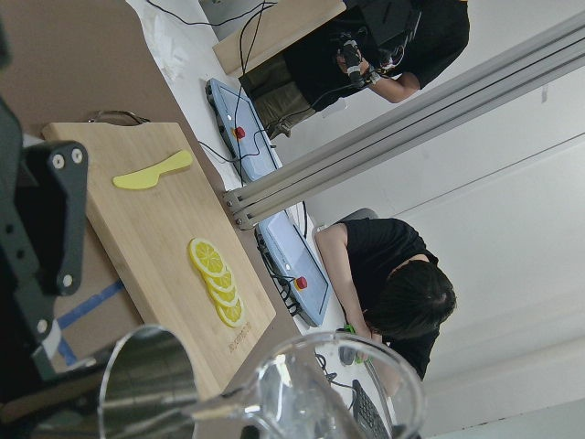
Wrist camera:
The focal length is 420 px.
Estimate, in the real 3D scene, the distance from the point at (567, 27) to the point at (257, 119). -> 0.86m
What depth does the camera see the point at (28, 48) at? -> 0.45m
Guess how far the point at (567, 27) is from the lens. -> 0.52m
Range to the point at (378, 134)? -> 0.60m
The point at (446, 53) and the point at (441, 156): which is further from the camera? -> the point at (441, 156)
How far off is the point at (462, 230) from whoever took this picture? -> 2.49m
